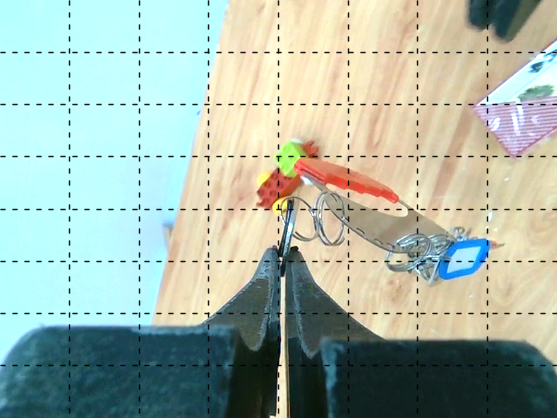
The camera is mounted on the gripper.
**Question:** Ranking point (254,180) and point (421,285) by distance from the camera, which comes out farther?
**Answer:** point (254,180)

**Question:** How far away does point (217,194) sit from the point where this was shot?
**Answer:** 629 mm

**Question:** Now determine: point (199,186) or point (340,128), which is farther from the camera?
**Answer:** point (199,186)

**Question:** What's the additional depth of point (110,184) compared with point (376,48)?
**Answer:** 178 mm

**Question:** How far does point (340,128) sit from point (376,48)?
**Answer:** 101 mm

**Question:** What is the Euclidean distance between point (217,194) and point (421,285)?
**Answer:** 359 mm

